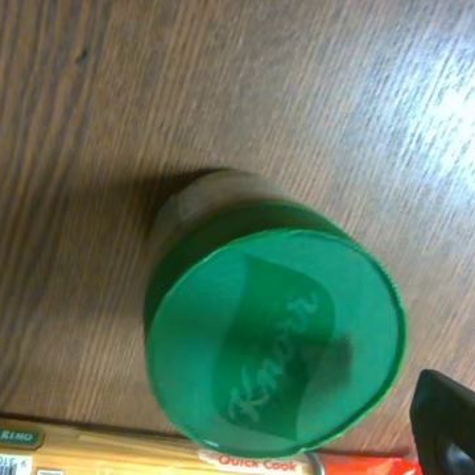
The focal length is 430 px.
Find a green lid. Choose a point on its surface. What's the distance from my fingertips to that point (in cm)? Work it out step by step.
Where the fingertips would meet: at (193, 393), depth: about 9.5 cm
Green lid: at (275, 327), depth: about 10.5 cm
Forward = object depth - fingertip depth = 10.5 - 9.5 = 1.0 cm
Right of the fingertips: about 2.0 cm
Down from the fingertips: about -1.2 cm
Distance = sqrt(forward^2 + right^2 + down^2) = sqrt(1.0^2 + 2.0^2 + (-1.2)^2) = 2.5 cm
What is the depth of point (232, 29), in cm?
15.9
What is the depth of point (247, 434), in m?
0.114
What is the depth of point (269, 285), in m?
0.102
